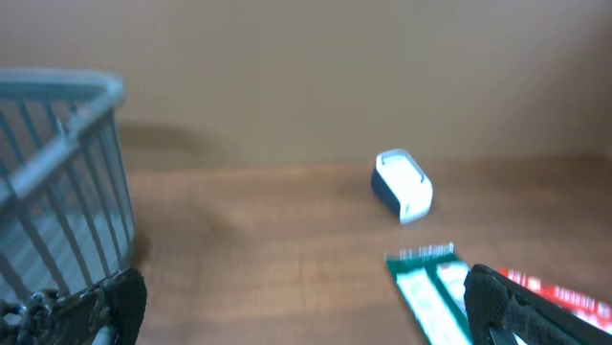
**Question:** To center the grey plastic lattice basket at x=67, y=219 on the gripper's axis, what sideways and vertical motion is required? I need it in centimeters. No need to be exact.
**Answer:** 26 centimeters to the left and 12 centimeters down

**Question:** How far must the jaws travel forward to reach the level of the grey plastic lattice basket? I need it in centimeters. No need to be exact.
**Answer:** 20 centimeters

